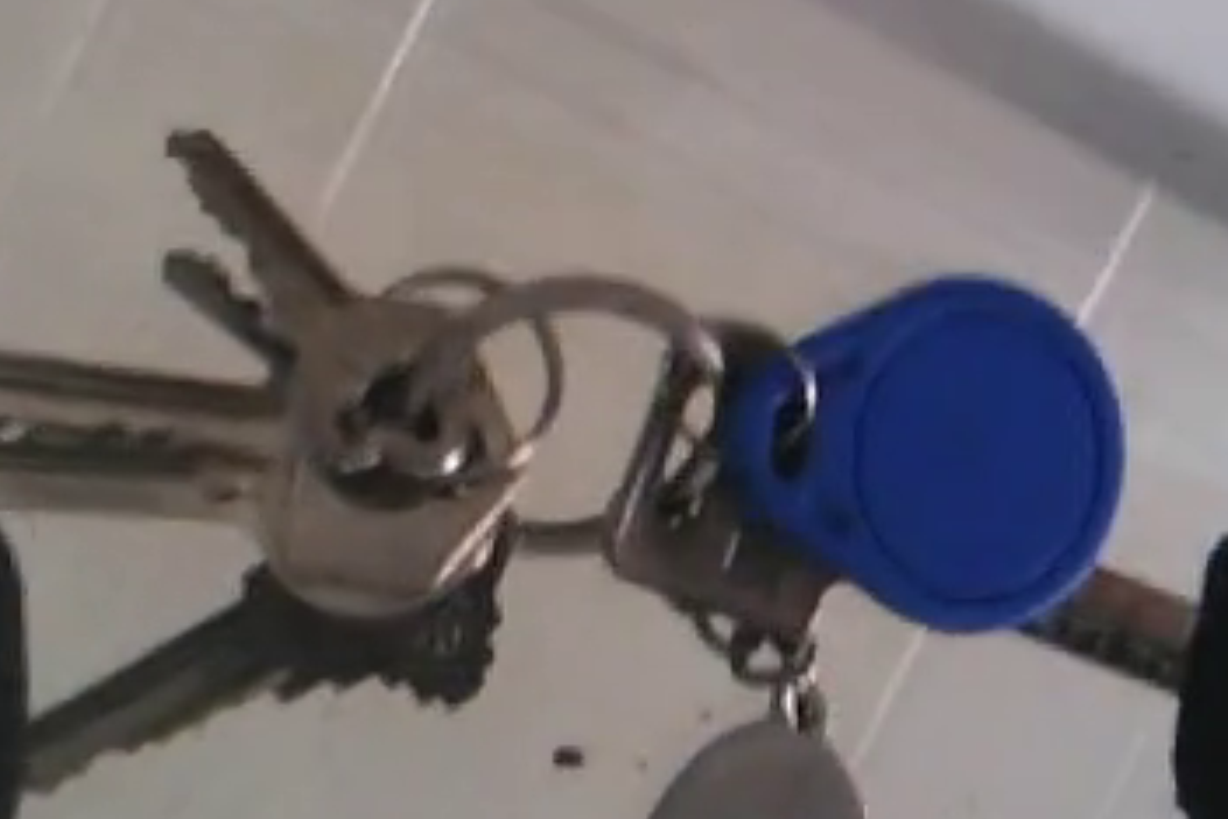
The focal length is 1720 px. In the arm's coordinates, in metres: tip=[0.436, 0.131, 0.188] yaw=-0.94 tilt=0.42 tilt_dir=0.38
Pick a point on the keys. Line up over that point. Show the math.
Keys: pixel (666, 488)
Where the gripper would land: (586, 558)
Error right in the image ≈ 0.006 m
Error up in the image ≈ 0.007 m
Image right, in the arm's axes = (cos(yaw), sin(yaw)) = (cos(-0.94), sin(-0.94)) = (0.590, -0.808)
Image up, in the arm's axes = (-sin(yaw), cos(yaw)) = (0.808, 0.590)
Move = error right × image right + error up × image up = 0.006 × (0.590, -0.808) + 0.007 × (0.808, 0.590) = (0.009, -0.001) m
Target = tip + move = (0.436, 0.131) + (0.009, -0.001) = (0.445, 0.130) m
Distance to move = √(0.009² + (-0.001)²) = 0.009 m
Lined up to begin with (within 0.02 m)? 0.009 < 0.02, so yes
